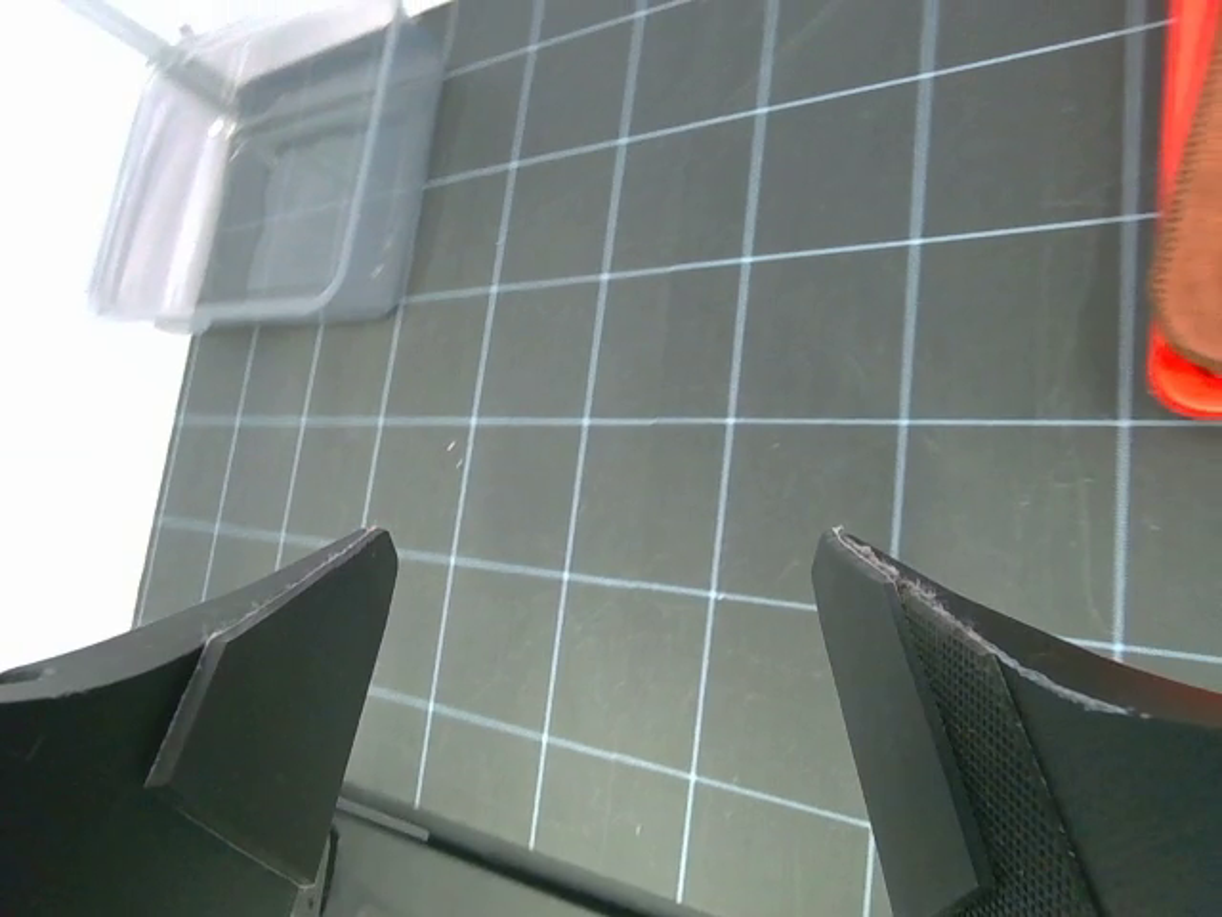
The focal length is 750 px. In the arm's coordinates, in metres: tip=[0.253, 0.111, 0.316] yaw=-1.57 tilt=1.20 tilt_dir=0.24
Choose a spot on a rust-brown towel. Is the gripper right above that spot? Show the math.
Rust-brown towel: pixel (1186, 272)
Going straight down, the gripper lands at: (900, 614)
Error right in the picture ≈ 0.138 m
Error up in the picture ≈ 0.131 m
Picture right, in the arm's axes = (cos(yaw), sin(yaw)) = (cos(-1.57), sin(-1.57)) = (0.001, -1.000)
Picture up, in the arm's axes = (-sin(yaw), cos(yaw)) = (1.000, 0.001)
Move = error right · picture right + error up · picture up = 0.138 · (0.001, -1.000) + 0.131 · (1.000, 0.001) = (0.131, -0.138) m
Goal = tip + move = (0.253, 0.111) + (0.131, -0.138) = (0.384, -0.027) m
Distance to move = √(0.131² + (-0.138)²) = 0.190 m
Lined up (within 0.02 m)? 0.190 ≥ 0.02, so no
